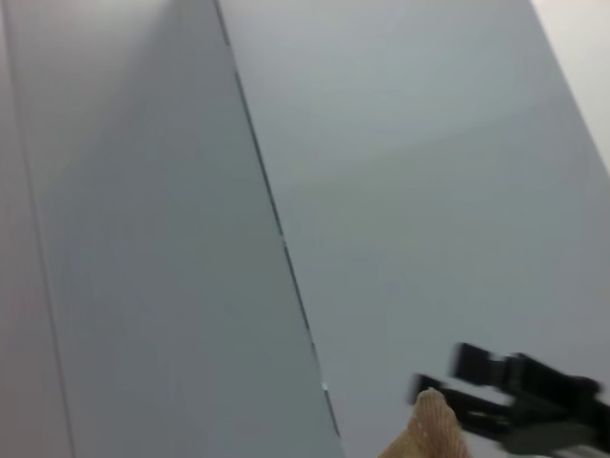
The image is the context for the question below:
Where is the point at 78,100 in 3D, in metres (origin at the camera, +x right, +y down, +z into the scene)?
(-0.244, -0.139, 0.788)

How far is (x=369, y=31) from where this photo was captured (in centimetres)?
104.0

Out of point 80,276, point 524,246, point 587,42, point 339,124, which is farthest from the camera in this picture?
point 587,42

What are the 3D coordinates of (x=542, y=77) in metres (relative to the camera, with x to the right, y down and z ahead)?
(0.298, -0.191, 0.923)

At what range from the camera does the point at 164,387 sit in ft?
2.381

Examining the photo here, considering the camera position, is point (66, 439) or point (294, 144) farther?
point (294, 144)

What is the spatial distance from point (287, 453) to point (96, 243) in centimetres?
33.2

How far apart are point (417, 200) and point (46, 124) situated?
47.8cm

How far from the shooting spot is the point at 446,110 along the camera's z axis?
3.184ft

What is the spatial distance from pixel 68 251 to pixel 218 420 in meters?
0.240

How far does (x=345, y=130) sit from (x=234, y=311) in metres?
0.319

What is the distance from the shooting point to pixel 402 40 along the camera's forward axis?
1016 millimetres

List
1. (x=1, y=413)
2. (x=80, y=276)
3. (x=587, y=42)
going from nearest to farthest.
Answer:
(x=1, y=413) < (x=80, y=276) < (x=587, y=42)

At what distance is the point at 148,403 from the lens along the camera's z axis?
2.282ft

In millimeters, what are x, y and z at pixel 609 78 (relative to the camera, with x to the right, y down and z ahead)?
(1036, -513, 2507)

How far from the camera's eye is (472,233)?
928mm

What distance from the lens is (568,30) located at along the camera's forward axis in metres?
2.633

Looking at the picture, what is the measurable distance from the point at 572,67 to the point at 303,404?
2.070 metres

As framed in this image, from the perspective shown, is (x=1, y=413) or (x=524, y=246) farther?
(x=524, y=246)

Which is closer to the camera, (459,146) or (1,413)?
(1,413)

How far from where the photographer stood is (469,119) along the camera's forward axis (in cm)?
95.5

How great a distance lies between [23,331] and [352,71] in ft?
2.028

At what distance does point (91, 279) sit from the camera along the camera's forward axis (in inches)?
27.59
